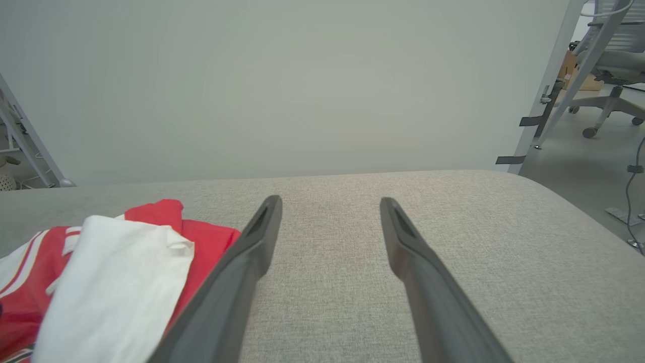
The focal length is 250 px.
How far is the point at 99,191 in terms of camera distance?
0.37 meters

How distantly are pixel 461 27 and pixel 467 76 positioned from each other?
3.60 inches

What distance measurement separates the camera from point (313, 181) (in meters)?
0.38

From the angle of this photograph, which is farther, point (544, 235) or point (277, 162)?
point (277, 162)

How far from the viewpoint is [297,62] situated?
19.15 inches

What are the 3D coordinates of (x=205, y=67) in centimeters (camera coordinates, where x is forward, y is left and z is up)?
(49.9, 23.4, 22.6)

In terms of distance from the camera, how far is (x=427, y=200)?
31.5cm

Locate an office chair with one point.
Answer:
[615, 65]

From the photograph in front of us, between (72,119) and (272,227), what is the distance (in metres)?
0.76

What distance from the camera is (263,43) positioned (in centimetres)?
47.2

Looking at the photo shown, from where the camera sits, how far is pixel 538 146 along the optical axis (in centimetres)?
135.6

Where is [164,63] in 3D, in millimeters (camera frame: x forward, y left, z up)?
(497, 320, 237)

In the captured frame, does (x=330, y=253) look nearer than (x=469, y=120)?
Yes

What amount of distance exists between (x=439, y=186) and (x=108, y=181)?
0.81 meters

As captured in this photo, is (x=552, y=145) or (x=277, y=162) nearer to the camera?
(x=277, y=162)

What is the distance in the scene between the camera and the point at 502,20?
43.6 cm

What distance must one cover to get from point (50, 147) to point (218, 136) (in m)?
0.47

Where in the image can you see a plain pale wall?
(303, 76)

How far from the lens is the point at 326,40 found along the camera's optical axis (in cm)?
46.5
